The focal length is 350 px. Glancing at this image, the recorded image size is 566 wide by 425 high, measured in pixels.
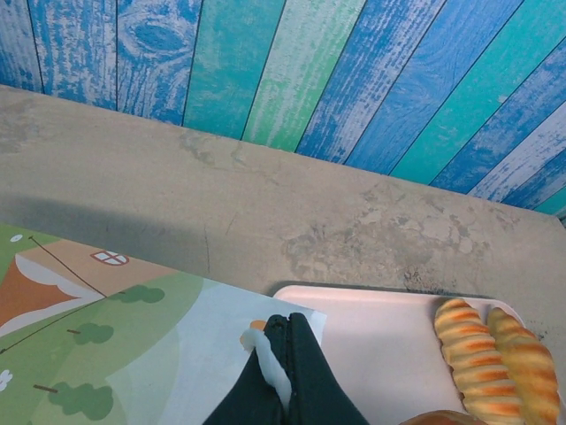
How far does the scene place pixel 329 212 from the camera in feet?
1.675

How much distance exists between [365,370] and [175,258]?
243 millimetres

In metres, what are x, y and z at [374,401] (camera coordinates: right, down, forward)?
(0.095, 0.198, 0.360)

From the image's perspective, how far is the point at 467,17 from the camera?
44.3cm

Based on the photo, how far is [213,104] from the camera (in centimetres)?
51.4

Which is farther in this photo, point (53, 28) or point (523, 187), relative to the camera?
point (523, 187)

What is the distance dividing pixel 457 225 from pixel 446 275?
127 mm

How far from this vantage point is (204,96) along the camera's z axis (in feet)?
1.654

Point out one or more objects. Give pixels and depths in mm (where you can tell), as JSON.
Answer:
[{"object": "paper bag", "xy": [115, 354]}, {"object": "tray", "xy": [371, 345], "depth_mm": 399}]

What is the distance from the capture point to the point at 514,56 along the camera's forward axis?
1.596ft

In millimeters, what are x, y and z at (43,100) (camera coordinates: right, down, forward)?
(-321, -150, 455)

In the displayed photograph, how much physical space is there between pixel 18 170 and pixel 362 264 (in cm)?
43.0

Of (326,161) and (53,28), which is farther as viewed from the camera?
(326,161)

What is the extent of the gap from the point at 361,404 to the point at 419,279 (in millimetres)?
205

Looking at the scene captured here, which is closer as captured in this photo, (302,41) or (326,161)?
(302,41)

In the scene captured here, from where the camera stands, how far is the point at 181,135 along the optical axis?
503mm

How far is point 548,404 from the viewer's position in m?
0.391

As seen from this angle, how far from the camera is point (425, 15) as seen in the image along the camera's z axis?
43.9cm
